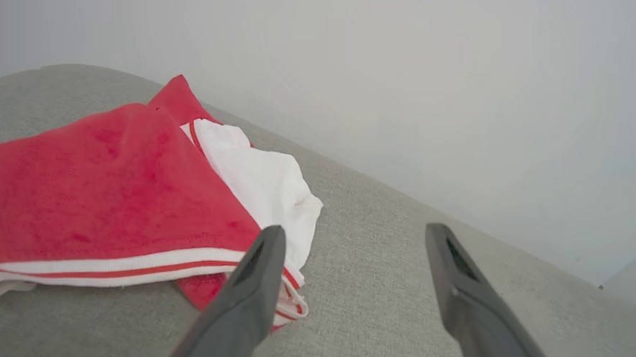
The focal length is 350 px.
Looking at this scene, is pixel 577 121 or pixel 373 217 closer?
pixel 373 217

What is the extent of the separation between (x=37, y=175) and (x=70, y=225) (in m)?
0.030

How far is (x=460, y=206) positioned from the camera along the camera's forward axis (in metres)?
0.628

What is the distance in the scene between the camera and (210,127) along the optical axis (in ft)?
0.982

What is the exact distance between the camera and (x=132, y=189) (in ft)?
0.667

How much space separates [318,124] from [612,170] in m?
0.511

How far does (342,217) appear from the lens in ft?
1.123

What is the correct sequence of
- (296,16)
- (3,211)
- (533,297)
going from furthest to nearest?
(296,16) → (533,297) → (3,211)

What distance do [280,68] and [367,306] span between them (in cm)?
40.0

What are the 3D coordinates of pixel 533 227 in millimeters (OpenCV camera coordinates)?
(408, 95, 628)

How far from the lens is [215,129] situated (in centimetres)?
30.0

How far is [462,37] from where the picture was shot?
1.564 ft

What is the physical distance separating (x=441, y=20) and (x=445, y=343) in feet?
1.352

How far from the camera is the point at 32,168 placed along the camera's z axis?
7.28 inches

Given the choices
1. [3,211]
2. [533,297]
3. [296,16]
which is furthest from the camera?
[296,16]

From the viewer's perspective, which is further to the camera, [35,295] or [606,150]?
[606,150]

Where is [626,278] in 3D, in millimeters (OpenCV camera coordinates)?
(649, 214, 662)

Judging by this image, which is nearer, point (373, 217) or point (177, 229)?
point (177, 229)

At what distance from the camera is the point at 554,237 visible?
632 mm

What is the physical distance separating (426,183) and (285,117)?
0.269 metres

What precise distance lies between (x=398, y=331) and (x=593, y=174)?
0.526m

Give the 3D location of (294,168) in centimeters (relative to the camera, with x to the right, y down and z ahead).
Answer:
(-2.1, -0.9, 32.4)

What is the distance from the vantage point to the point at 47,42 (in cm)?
59.6
